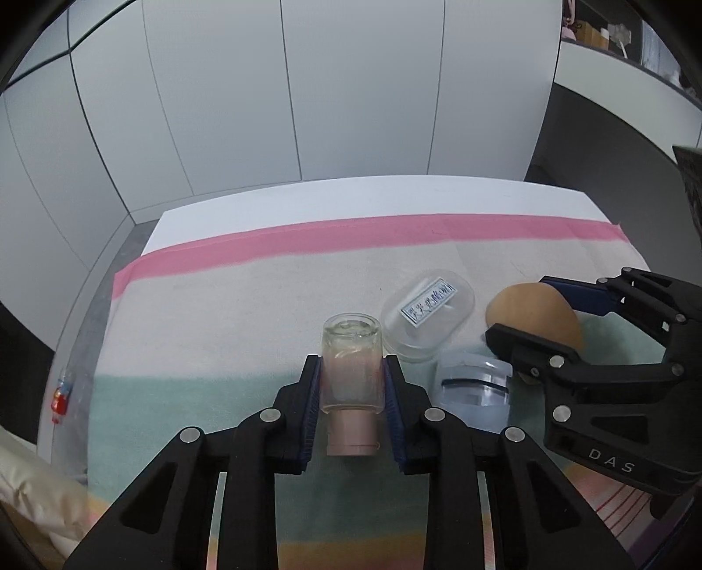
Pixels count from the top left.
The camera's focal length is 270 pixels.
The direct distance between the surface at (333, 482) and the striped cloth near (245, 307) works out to 0.108 m.
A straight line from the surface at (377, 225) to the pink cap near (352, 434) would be 0.145 m long.
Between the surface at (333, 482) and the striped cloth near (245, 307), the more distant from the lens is the striped cloth near (245, 307).
